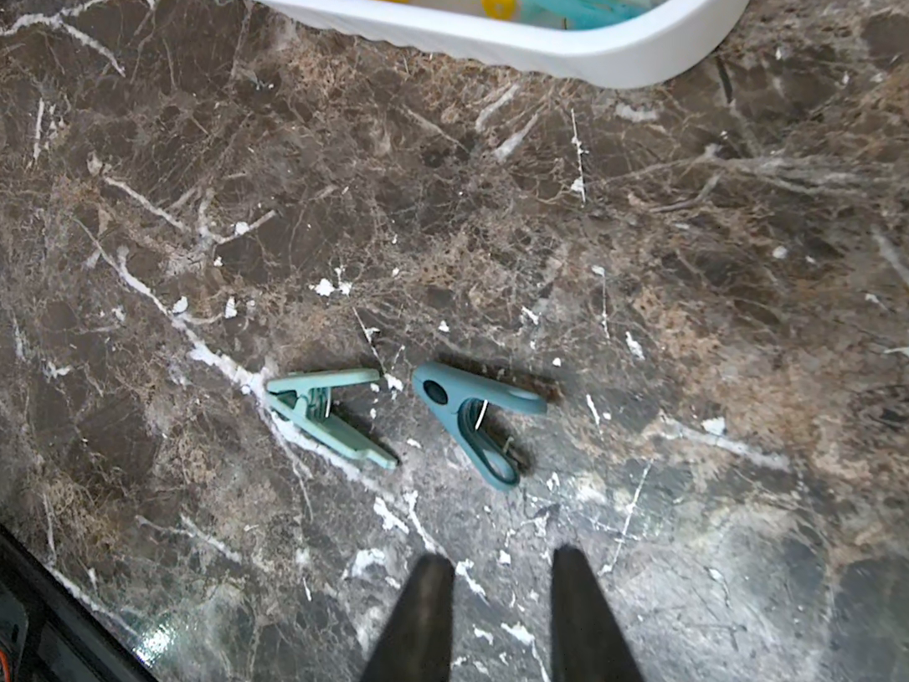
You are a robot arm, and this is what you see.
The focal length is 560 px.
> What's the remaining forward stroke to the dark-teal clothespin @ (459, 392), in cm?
Approximately 10.9 centimetres.
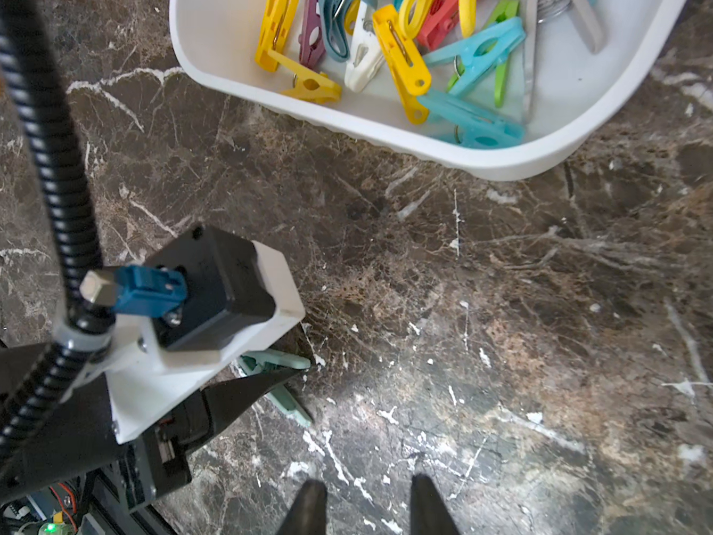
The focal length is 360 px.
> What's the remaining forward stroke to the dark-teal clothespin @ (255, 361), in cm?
Approximately 14.0 centimetres.
